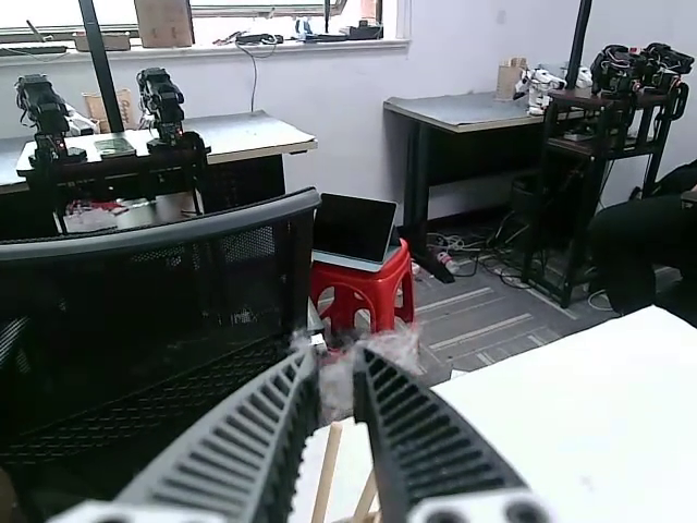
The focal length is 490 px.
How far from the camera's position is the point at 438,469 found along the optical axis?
0.09m

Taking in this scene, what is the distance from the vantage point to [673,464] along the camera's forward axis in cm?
42.6

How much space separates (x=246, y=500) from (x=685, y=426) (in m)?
0.52

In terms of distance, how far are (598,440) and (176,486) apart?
18.56 inches

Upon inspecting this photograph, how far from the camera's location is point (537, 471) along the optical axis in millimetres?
434

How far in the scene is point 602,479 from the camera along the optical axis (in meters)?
0.42

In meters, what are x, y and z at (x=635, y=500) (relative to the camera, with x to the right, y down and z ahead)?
(0.234, 0.194, 0.401)

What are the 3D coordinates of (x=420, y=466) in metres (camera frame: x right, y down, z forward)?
(0.013, 0.036, 0.088)

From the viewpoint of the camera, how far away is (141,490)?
0.08 m

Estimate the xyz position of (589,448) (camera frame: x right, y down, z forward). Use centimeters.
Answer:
(21.8, 16.8, 44.9)

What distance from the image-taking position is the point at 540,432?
471 millimetres

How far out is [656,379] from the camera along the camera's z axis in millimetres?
515

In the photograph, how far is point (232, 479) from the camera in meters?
0.09

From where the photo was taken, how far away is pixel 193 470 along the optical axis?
8.6 centimetres
